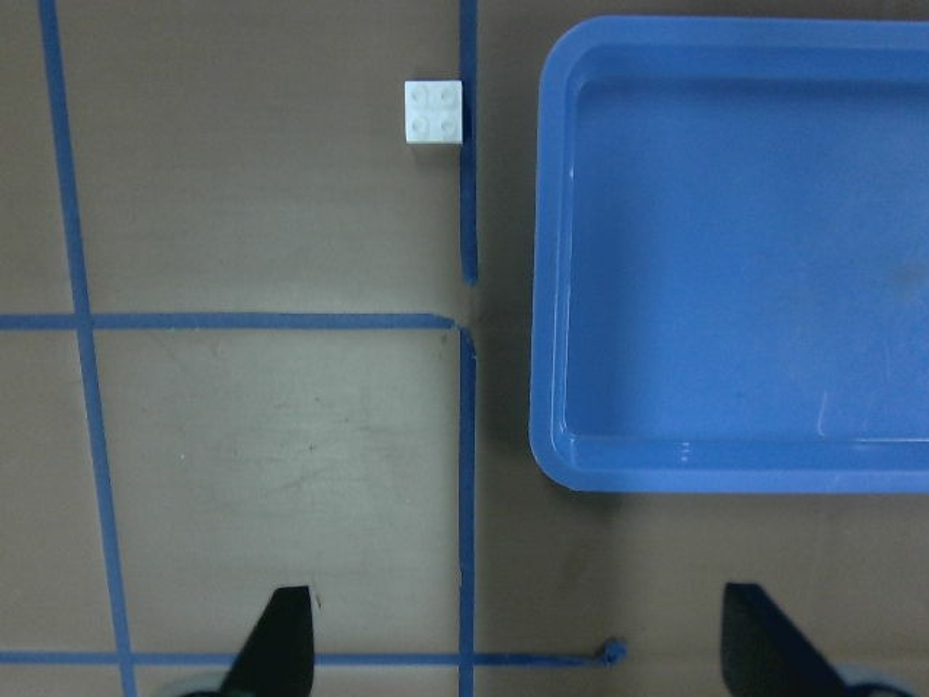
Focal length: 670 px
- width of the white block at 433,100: 0.032 metres
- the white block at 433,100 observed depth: 0.376 metres
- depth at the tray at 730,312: 0.422 metres
